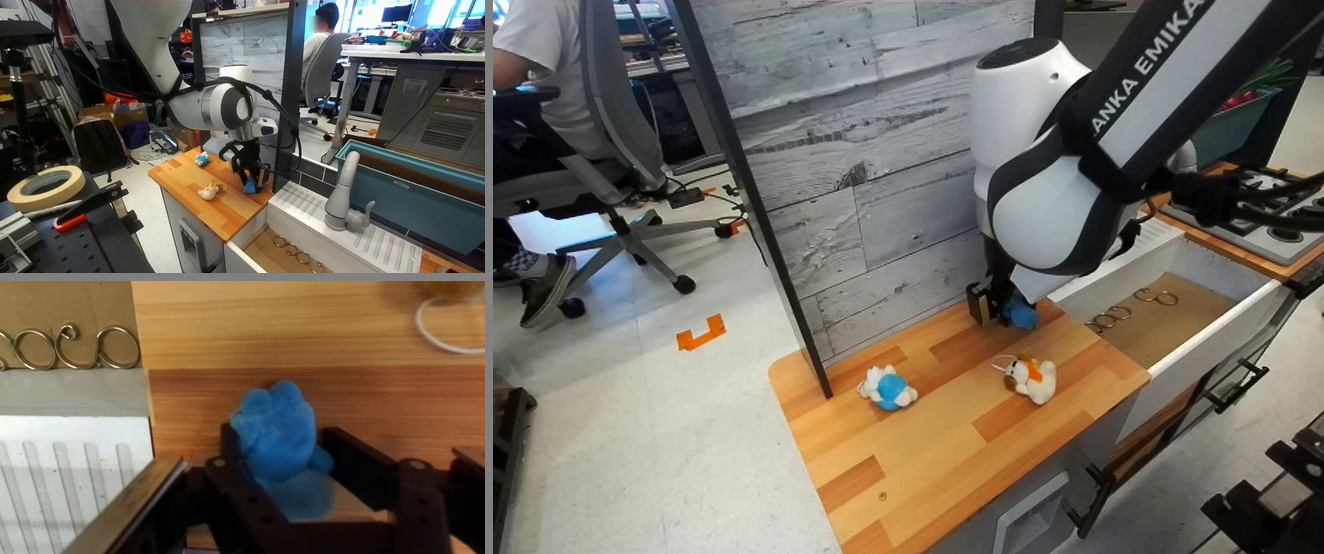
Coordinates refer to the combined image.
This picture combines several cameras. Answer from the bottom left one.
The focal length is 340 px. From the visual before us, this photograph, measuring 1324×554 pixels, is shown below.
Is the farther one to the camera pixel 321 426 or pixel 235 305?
pixel 321 426

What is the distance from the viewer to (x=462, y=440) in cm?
16.5

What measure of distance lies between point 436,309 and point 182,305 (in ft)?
0.35

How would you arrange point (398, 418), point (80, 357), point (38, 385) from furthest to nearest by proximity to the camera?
point (80, 357) > point (38, 385) > point (398, 418)

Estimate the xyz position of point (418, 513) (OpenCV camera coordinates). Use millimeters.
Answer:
(45, 25, 89)

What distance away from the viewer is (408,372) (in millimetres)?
154

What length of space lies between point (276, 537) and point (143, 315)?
11.9cm

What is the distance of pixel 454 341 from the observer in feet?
0.48

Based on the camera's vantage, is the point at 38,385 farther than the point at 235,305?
Yes

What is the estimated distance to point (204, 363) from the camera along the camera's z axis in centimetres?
16.1

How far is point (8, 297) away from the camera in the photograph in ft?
0.82

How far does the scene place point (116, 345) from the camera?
0.26 metres

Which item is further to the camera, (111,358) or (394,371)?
(111,358)

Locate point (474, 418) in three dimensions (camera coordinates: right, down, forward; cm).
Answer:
(10.6, 0.0, 16.0)

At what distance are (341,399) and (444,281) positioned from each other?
6.2 cm

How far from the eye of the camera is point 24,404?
19.6 centimetres

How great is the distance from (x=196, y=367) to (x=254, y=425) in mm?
42

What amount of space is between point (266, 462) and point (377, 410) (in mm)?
62

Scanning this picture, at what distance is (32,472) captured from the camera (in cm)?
19.2

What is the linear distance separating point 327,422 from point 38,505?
17.7 centimetres

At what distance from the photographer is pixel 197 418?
17.3 cm

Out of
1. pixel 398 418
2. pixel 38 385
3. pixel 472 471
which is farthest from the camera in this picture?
pixel 38 385

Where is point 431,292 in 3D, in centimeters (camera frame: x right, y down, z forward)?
(7.4, -4.9, 13.4)
